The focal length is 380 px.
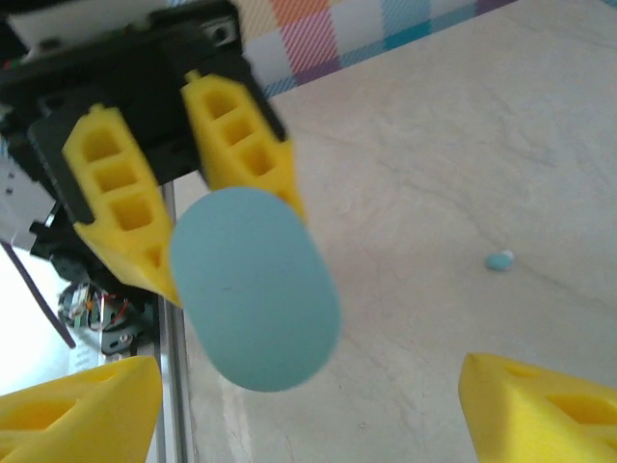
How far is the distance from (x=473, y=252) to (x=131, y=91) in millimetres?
366

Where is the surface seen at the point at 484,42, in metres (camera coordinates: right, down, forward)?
(0.280, -0.295, 0.582)

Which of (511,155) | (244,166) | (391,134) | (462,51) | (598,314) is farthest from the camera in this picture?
(462,51)

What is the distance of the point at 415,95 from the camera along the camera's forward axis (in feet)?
1.824

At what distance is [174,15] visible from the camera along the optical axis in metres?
0.144

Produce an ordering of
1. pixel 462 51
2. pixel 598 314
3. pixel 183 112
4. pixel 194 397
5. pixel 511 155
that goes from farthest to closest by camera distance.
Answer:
pixel 462 51, pixel 511 155, pixel 194 397, pixel 598 314, pixel 183 112

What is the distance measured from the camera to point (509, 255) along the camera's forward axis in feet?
1.249

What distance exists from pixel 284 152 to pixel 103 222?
0.199 feet

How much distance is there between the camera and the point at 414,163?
48.7 centimetres

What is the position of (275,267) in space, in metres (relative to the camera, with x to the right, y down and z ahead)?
(-0.008, 0.010, 0.104)

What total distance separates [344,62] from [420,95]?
0.203 meters

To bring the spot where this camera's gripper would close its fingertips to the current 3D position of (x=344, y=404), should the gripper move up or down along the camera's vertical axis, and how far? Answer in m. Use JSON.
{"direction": "down", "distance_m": 0.125}

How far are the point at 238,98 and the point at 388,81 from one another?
20.40 inches

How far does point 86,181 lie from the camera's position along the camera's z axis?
0.366ft

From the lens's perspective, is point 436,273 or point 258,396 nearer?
point 258,396

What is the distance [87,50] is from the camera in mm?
129

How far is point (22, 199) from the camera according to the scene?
34.6 centimetres

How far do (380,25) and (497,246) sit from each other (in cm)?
46.1

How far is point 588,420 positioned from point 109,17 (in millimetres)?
181

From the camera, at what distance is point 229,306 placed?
3.92 inches

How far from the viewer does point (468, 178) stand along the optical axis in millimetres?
453

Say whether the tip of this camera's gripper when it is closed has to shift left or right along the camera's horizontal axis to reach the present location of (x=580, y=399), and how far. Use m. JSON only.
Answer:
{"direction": "right", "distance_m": 0.050}

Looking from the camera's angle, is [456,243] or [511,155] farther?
[511,155]

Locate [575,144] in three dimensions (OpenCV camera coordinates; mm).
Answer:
(320, -105, 443)

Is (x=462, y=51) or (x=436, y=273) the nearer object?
(x=436, y=273)

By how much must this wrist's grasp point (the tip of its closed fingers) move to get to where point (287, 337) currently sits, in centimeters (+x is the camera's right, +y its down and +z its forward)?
(-0.6, -0.7, 0.8)

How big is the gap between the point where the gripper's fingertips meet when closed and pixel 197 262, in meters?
0.042
